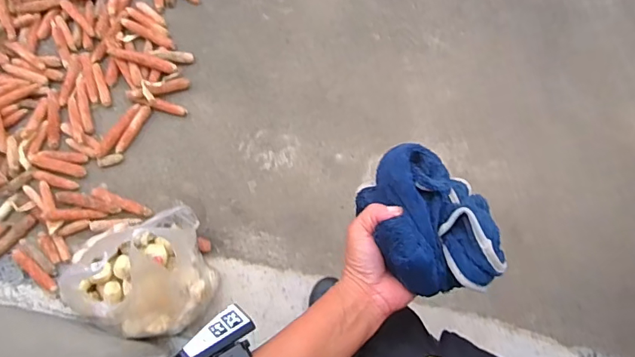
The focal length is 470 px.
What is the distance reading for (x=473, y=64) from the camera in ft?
4.70

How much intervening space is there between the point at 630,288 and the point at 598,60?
0.67 metres

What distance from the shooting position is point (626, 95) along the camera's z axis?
55.99 inches

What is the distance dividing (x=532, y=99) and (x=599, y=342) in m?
0.69

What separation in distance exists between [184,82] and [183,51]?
4.49 inches

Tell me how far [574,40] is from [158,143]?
129.9cm

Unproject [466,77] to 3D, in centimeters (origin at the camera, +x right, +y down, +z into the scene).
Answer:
(44.9, -30.5, 142.9)

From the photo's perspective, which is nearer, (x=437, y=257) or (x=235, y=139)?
(x=437, y=257)

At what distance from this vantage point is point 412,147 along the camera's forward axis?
47.5 cm

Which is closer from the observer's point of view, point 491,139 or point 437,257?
point 437,257

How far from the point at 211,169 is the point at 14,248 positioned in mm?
592

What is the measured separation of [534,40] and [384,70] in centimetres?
45.9

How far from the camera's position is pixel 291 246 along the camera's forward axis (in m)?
1.36

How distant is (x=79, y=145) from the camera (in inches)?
55.31

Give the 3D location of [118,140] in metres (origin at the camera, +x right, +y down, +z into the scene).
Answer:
(-0.589, -0.112, 1.405)

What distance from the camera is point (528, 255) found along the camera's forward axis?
1340mm

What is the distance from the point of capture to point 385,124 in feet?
4.64

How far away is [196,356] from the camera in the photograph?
0.37 metres

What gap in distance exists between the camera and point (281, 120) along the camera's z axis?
1.44 m

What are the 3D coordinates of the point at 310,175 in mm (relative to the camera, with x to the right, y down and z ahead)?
(-20, -8, 1400)
